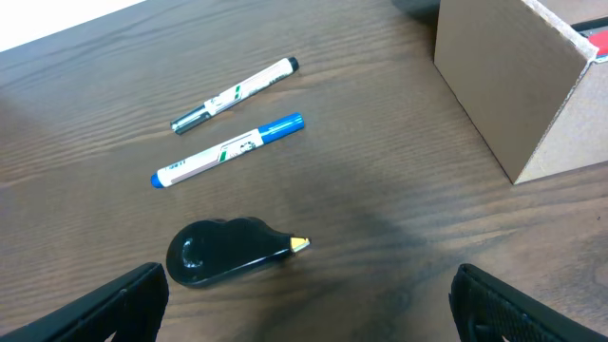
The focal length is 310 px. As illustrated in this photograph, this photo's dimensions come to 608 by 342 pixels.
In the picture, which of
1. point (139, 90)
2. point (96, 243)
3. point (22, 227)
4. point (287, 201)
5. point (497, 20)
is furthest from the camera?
point (139, 90)

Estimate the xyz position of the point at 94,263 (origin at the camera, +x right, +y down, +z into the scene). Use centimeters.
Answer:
(-16.8, 7.3, 24.2)

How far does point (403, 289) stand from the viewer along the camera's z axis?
0.589 feet

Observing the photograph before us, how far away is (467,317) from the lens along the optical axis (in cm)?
8.6

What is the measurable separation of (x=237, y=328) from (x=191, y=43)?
0.35 m

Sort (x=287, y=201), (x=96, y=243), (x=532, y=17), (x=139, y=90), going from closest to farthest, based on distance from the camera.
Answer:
(x=532, y=17) → (x=287, y=201) → (x=96, y=243) → (x=139, y=90)

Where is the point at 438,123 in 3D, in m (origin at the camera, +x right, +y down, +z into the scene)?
(0.102, -0.037, 0.238)

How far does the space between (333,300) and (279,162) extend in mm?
116

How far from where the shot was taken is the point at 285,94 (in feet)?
0.98

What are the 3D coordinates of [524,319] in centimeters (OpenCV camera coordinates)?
(4.6, 3.1, 6.4)

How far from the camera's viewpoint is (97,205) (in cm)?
27.6

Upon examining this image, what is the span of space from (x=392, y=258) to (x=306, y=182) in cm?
8.4

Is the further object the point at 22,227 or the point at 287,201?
the point at 22,227

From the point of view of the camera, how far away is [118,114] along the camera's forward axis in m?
0.35

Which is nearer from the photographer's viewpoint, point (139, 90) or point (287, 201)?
point (287, 201)

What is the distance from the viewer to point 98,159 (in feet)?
1.03

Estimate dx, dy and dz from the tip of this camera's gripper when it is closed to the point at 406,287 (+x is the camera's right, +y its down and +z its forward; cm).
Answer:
(5.9, 3.4, 8.5)

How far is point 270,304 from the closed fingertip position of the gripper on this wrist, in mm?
112

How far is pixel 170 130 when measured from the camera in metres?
0.31

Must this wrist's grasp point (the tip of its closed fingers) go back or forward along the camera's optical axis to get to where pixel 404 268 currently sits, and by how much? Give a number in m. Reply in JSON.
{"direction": "forward", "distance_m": 0.091}

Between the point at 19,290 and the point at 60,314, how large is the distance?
26.5 centimetres

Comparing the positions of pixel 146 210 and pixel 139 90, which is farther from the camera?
pixel 139 90

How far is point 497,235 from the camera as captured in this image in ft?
0.60

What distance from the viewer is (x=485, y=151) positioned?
0.708 ft

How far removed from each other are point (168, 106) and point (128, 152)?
0.06 meters

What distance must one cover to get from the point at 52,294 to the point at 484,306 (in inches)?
11.57

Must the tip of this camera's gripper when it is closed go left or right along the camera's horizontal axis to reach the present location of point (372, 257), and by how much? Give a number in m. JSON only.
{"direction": "right", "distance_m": 0.043}
